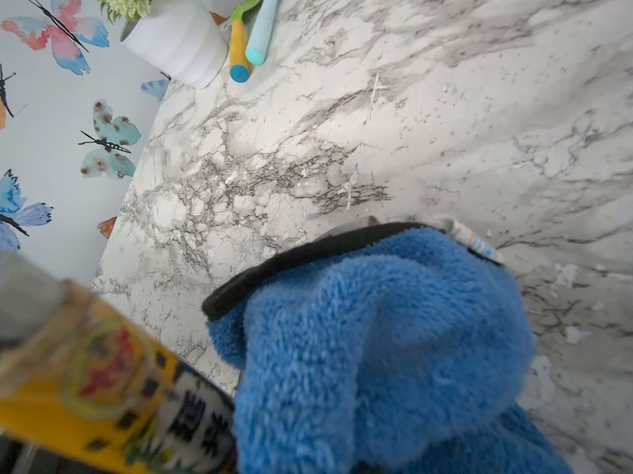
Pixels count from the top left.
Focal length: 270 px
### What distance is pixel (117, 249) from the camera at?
around 0.457 m

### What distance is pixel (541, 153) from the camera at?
around 0.152 m

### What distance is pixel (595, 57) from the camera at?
around 0.152 m

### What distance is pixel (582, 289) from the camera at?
around 0.129 m

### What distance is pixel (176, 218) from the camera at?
around 0.368 m

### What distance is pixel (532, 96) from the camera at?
around 0.163 m

